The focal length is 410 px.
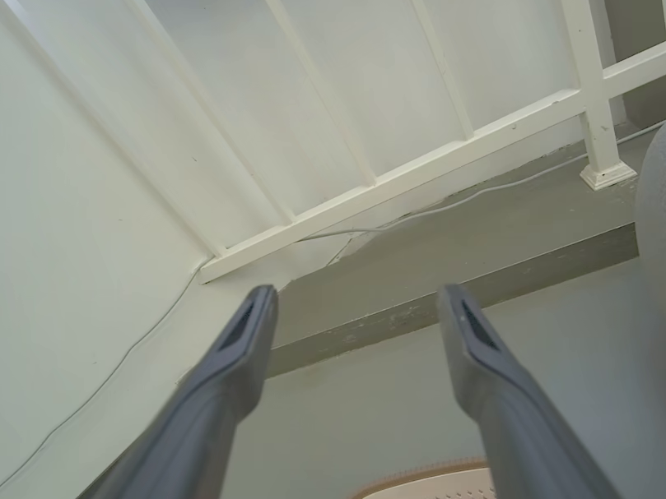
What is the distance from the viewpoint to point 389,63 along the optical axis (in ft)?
2.855

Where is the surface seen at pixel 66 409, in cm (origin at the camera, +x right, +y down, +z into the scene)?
(-56.1, 33.8, 83.6)

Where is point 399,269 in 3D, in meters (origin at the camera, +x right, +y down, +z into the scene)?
(0.141, 0.042, 0.838)

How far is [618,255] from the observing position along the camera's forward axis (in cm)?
63.1

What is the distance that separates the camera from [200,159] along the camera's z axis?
91.0 centimetres

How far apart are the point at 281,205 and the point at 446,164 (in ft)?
1.087

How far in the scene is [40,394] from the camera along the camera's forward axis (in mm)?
807

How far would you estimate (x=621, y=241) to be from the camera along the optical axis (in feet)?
2.028

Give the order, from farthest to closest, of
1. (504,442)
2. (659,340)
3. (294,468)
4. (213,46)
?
(213,46) → (294,468) → (659,340) → (504,442)

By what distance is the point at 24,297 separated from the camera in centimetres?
77.3

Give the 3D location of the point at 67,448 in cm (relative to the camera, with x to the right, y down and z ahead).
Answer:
(-56.9, 42.8, 84.7)

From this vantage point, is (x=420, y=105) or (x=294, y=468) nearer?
(x=294, y=468)

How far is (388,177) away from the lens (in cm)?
75.7

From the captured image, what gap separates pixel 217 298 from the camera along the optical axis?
0.975 metres

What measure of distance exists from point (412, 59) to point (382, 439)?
747 mm

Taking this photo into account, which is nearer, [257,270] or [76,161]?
[76,161]

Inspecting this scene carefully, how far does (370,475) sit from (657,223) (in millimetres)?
500

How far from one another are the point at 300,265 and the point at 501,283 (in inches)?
20.98

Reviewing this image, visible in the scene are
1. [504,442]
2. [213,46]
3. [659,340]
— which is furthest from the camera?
[213,46]

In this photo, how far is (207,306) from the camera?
3.173ft

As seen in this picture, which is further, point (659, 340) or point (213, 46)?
point (213, 46)

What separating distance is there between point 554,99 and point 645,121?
28.4 cm

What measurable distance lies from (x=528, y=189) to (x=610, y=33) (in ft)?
1.172
